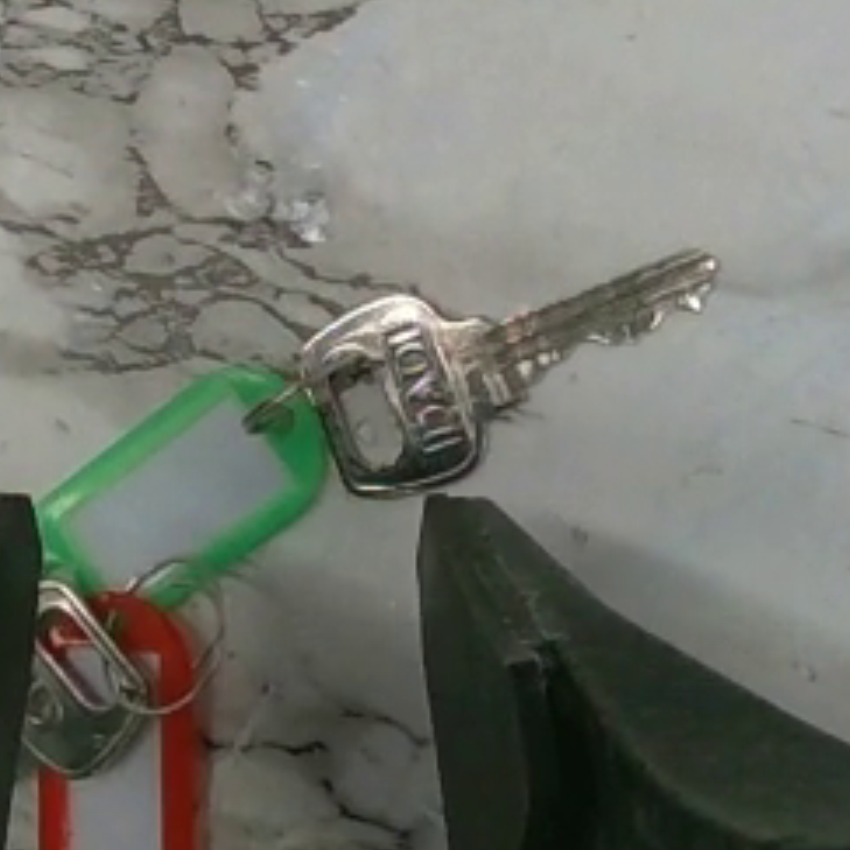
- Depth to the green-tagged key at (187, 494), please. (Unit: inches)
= 7
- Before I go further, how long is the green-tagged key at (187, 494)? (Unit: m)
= 0.04
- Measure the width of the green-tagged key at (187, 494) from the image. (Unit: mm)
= 23
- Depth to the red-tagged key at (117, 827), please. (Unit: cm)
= 18
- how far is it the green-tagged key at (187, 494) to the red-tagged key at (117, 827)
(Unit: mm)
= 45
